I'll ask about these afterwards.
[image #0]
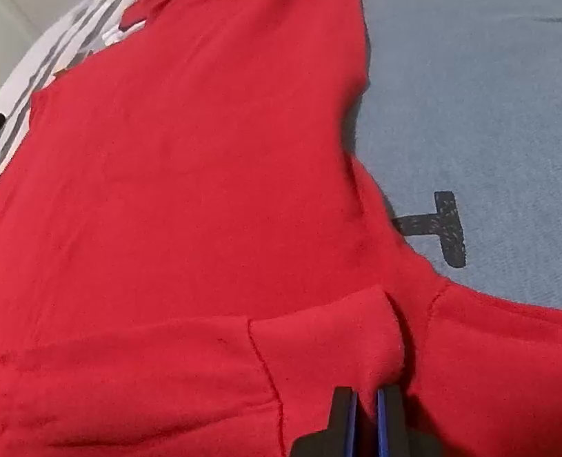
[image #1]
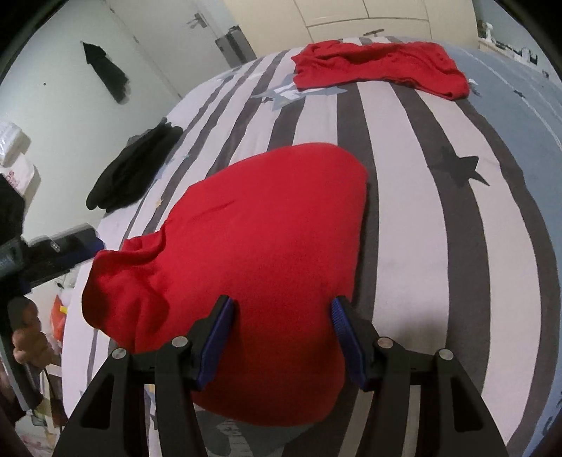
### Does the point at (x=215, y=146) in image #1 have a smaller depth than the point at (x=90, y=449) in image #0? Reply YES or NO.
NO

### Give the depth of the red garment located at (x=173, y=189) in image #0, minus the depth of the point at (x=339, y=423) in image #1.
12.7 centimeters

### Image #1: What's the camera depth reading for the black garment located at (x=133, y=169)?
36.8 centimeters

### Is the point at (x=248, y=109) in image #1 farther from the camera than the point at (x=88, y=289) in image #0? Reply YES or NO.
YES

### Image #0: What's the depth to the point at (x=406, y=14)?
24.9 centimeters

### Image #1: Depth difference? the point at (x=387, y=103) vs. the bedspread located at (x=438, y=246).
10.2 centimeters

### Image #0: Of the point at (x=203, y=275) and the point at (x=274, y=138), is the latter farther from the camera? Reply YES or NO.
YES

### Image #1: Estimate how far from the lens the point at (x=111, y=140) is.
132.3 centimeters

